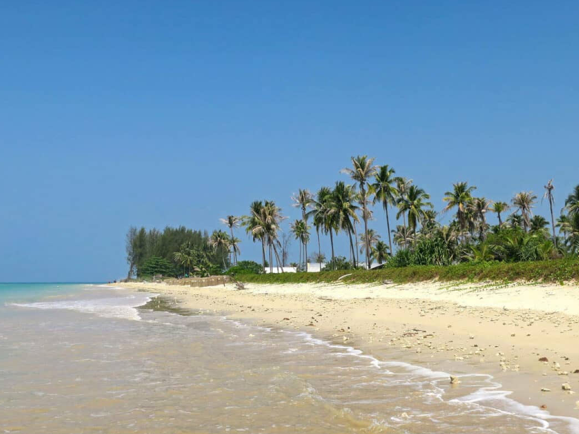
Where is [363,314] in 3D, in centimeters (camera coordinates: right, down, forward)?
(271, 361, 2021)

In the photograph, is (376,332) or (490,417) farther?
(376,332)

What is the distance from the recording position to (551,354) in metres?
9.75

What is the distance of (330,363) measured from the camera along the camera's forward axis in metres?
10.2

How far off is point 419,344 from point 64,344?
9134mm

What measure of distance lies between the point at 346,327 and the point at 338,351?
4.74 metres

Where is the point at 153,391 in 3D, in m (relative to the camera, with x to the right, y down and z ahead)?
(-2.11, 2.71, 8.19)

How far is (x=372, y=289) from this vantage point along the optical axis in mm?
35012

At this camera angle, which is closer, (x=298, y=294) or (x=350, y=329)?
(x=350, y=329)

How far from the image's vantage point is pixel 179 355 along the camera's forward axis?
11731mm

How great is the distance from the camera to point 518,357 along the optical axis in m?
9.75

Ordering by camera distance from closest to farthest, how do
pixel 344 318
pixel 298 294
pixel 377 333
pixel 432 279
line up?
pixel 377 333 < pixel 344 318 < pixel 432 279 < pixel 298 294

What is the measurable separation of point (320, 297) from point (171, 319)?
44.7ft

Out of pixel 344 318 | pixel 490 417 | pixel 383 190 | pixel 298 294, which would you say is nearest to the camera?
pixel 490 417

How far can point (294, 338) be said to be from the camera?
14.5m

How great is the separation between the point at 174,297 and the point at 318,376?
42.6 metres

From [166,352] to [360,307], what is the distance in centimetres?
1320

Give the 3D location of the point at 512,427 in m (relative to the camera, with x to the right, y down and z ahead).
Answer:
(2.32, 2.20, 5.86)

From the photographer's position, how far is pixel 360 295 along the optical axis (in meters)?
32.8

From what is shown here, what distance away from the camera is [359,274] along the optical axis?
4477cm

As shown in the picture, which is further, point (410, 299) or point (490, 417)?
point (410, 299)

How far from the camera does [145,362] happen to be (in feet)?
35.9

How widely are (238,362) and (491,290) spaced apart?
1626cm
